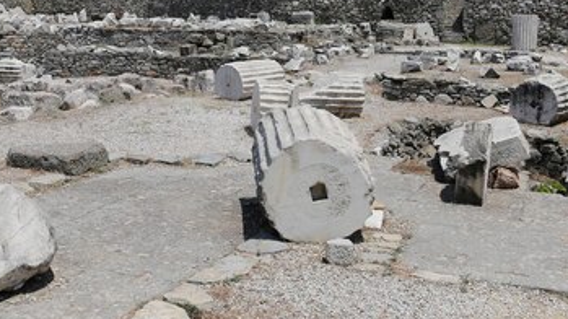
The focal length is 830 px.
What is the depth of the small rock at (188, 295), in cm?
589.5
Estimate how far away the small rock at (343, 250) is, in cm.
670.3
